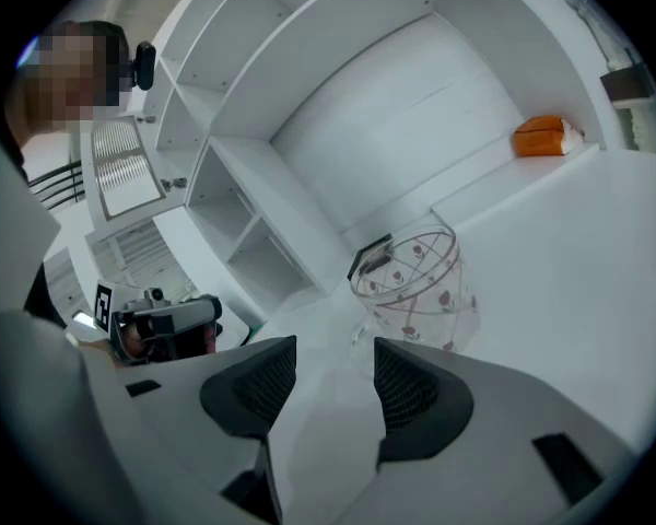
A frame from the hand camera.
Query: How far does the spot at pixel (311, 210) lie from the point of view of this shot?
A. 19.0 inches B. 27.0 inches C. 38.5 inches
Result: A.
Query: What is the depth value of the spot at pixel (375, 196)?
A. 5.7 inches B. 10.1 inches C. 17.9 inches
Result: C.
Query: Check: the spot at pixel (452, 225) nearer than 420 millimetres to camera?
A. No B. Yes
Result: B.
